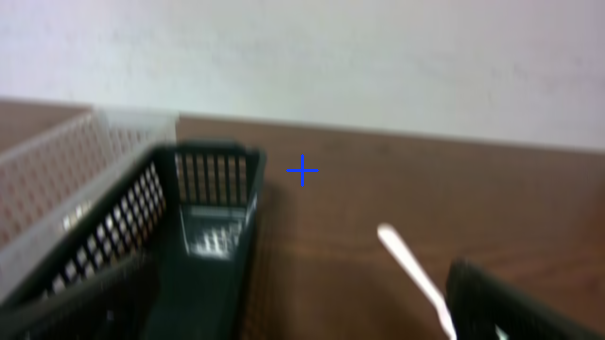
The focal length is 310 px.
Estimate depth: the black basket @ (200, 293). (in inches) 11.1 inches
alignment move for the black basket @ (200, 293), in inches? left: 3.6 inches, then down: 5.9 inches
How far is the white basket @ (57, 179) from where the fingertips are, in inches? 14.6 inches
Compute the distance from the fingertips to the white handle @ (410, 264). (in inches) 10.3 inches
